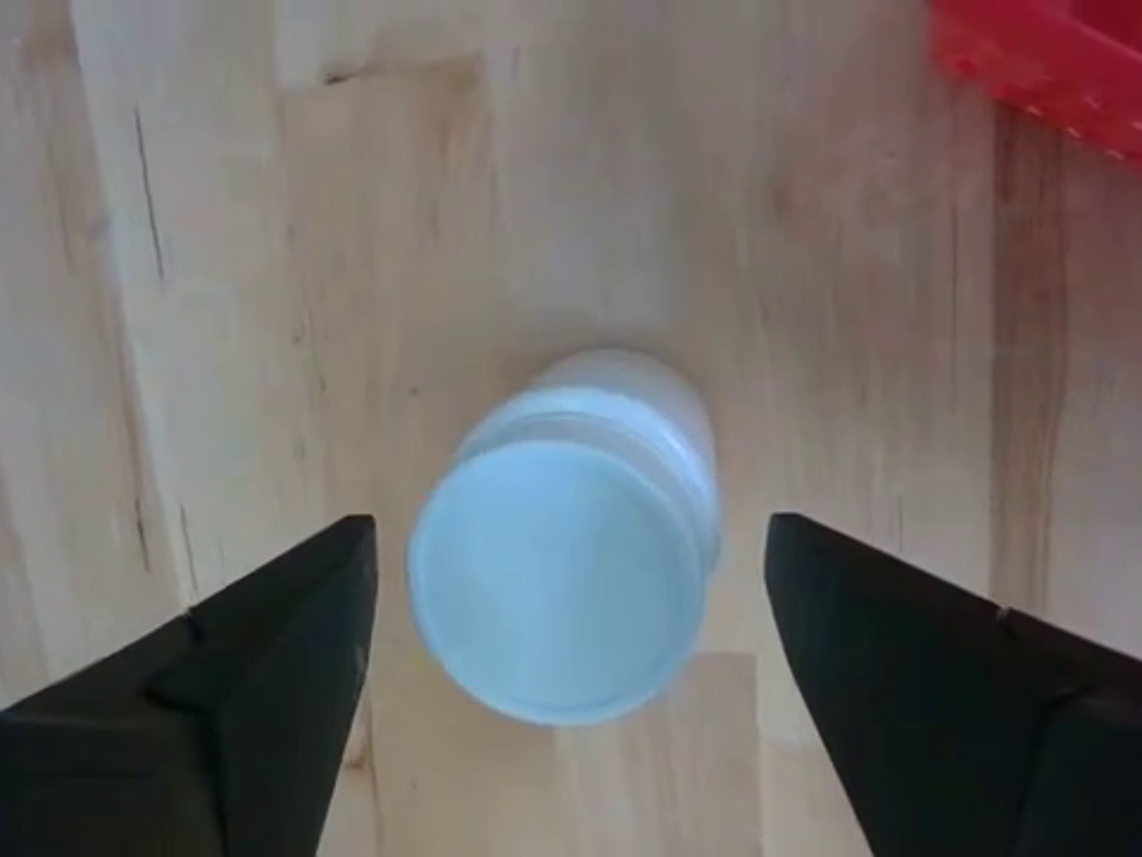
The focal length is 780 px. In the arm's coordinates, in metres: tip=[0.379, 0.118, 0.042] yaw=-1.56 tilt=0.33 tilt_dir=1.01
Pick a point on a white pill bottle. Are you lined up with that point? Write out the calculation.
White pill bottle: at (565, 567)
Going straight down, the gripper lands at: (592, 555)
Gap right in the picture ≈ 0.001 m
Gap up in the picture ≈ 0.006 m
Picture right, in the arm's axes = (cos(yaw), sin(yaw)) = (cos(-1.56), sin(-1.56)) = (0.011, -1.000)
Picture up, in the arm's axes = (-sin(yaw), cos(yaw)) = (1.000, 0.011)
Move = gap right × picture right + gap up × picture up = 0.001 × (0.011, -1.000) + 0.006 × (1.000, 0.011) = (0.006, -0.001) m
Goal = tip + move = (0.379, 0.118) + (0.006, -0.001) = (0.385, 0.117) m
Length of the move = √(0.006² + (-0.001)²) = 0.006 m
Lined up (within 0.02 m)? 0.006 < 0.02, so yes
